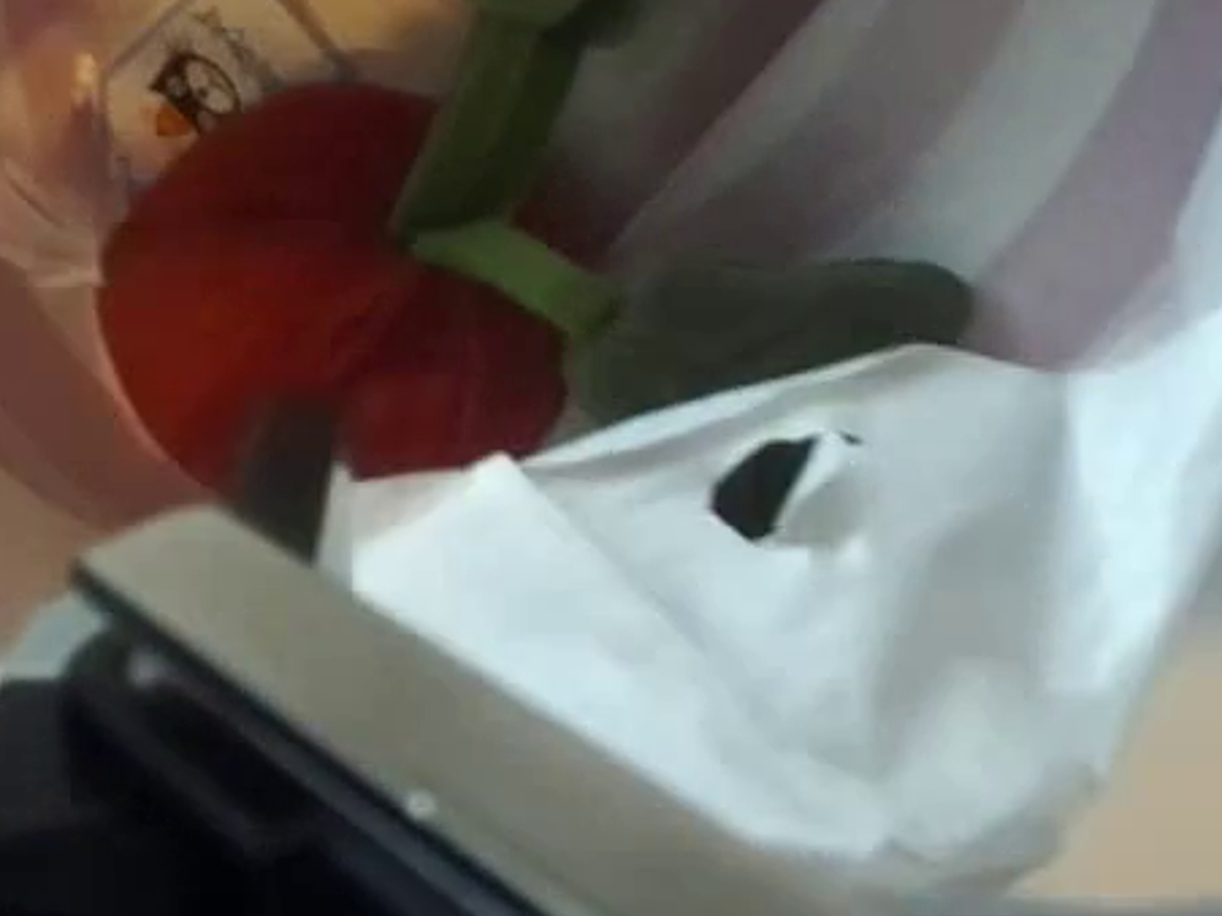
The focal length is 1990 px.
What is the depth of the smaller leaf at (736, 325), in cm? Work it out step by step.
Actual size ≈ 6.7 cm
Opposite edges: (576, 362), (956, 276)
Size in pixels = √((956 - 576)² + (362 - 276)²) = 390 px
Distance = focal length × actual size / size in pixels = 1990 × 6.7 / 390 = 34.2 cm
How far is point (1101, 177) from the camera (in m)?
0.34
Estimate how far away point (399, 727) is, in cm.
9.8
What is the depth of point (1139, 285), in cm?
32.3
